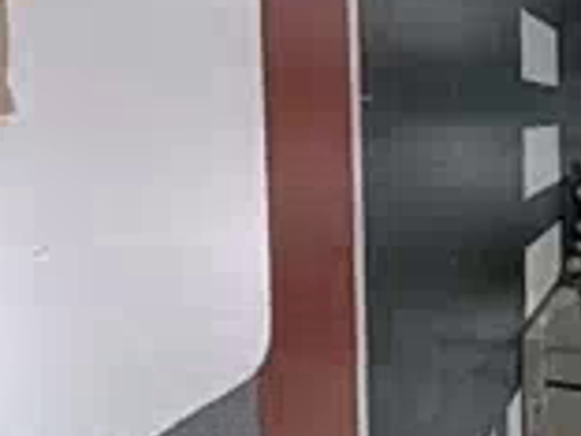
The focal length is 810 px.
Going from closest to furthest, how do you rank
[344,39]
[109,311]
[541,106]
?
[109,311] → [344,39] → [541,106]

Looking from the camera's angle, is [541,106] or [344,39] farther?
[541,106]

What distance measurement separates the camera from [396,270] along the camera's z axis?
3.708 metres

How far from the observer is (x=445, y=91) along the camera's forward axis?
4.441 meters

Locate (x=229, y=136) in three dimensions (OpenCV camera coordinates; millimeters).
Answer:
(-47, -62, 603)

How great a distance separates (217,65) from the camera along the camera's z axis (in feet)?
1.918

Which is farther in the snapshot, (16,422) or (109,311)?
(109,311)

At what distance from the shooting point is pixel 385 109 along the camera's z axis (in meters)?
3.530

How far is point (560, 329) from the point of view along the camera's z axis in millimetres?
8031

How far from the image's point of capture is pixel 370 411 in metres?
3.409

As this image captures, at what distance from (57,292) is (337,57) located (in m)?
2.663

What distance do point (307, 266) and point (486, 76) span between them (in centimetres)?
300.6

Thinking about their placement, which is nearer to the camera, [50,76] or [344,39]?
[50,76]

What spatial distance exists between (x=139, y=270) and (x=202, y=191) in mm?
90

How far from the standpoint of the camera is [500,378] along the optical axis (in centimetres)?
586.3

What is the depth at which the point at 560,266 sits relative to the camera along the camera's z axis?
8.600m

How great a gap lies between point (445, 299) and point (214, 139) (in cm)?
402.1

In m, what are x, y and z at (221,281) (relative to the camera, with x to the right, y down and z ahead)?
(-0.052, 0.046, 0.597)

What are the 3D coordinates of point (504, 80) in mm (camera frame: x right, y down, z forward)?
(1491, -988, 5923)

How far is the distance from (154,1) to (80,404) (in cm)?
25.4

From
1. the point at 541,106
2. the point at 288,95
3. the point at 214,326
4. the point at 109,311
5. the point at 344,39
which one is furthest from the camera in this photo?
the point at 541,106

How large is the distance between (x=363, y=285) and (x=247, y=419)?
1040 millimetres

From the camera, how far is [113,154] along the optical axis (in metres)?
0.477
